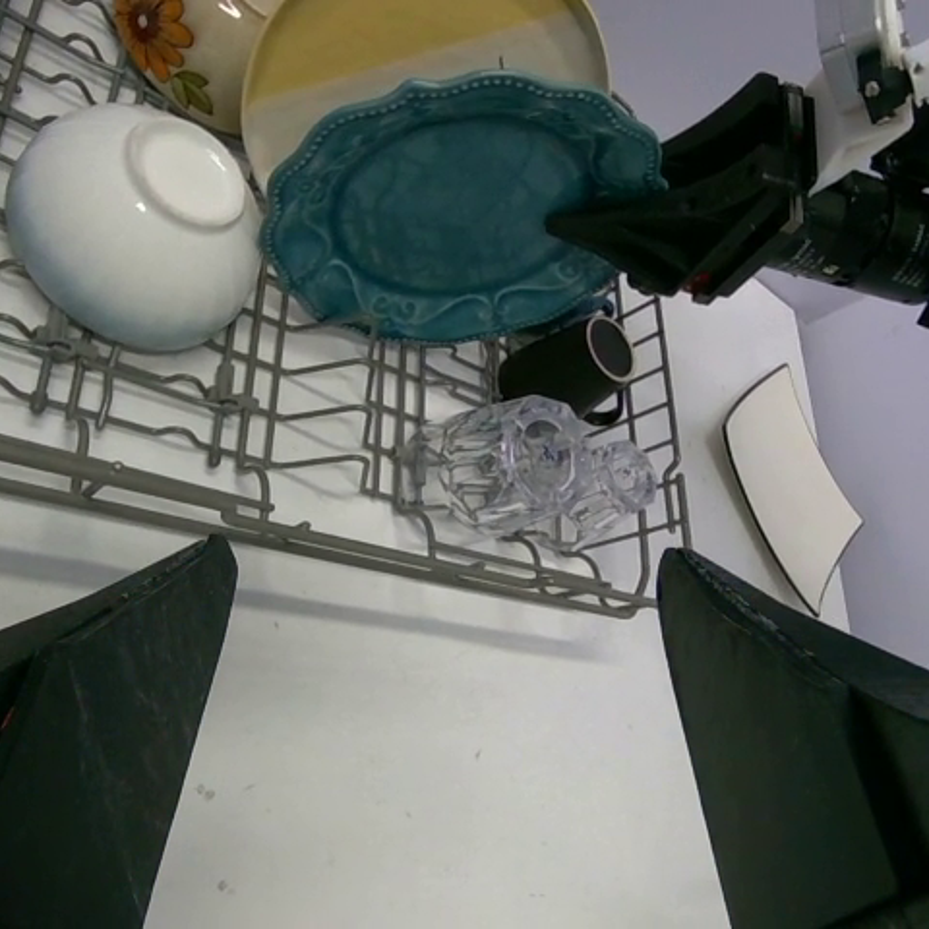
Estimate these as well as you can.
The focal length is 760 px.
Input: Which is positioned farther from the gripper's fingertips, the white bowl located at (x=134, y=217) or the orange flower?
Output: the orange flower
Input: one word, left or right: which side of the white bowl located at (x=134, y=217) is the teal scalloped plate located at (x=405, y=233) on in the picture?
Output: right
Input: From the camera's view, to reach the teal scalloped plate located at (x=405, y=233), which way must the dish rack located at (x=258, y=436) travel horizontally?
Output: right
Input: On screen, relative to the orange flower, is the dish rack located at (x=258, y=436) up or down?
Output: down
